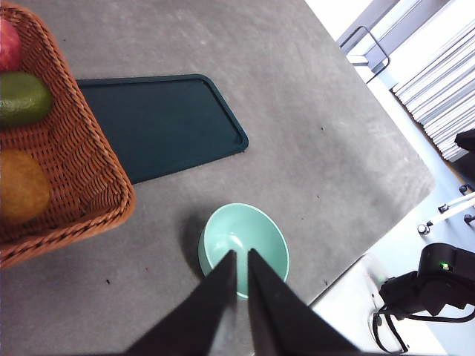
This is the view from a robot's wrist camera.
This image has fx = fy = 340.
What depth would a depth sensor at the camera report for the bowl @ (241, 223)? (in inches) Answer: 17.9 inches
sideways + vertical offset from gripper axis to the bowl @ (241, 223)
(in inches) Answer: left: 0.1 inches / down: 5.7 inches
